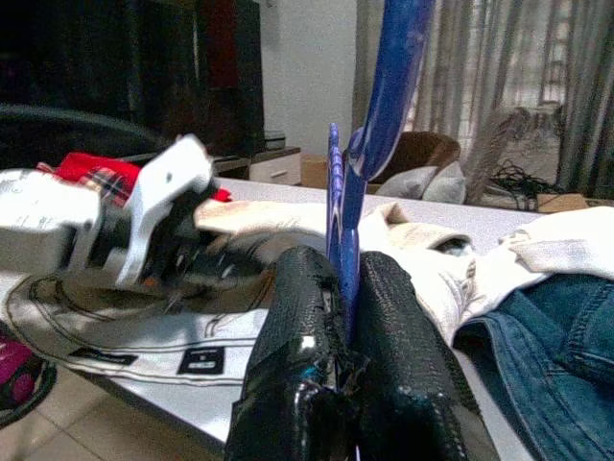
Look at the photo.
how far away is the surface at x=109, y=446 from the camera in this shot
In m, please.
Estimated at 1.013 metres.

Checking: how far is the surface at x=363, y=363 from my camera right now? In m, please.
Approximately 0.065 metres.

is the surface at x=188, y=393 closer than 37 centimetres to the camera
Yes

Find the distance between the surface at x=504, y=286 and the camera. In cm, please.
About 31.7 centimetres.

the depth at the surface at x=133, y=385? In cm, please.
The camera is 29.5 centimetres from the surface at x=133, y=385.

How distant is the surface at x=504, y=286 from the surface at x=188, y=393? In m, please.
Roughly 0.263 metres in a straight line.

